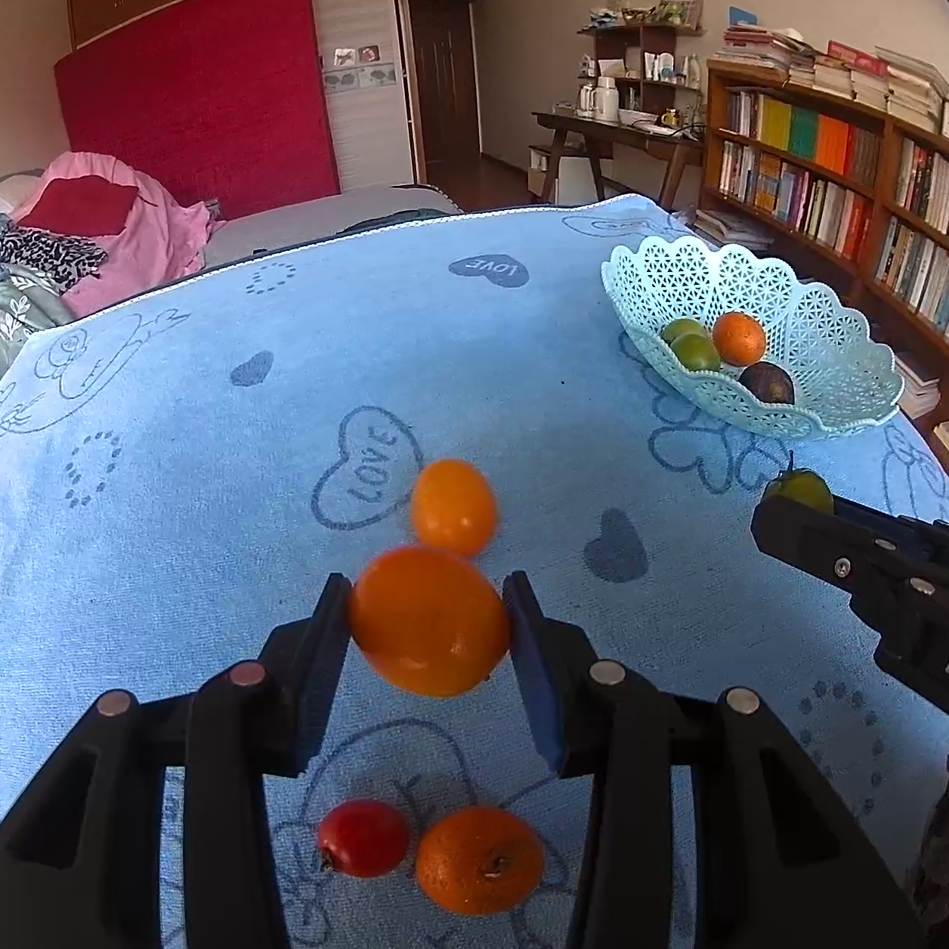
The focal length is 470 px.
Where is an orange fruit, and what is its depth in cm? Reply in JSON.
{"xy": [425, 616], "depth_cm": 10.1}
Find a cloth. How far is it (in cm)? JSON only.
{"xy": [161, 486], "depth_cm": 23.2}
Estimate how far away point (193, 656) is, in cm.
17.0
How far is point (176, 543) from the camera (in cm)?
20.8
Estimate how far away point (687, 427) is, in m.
0.24
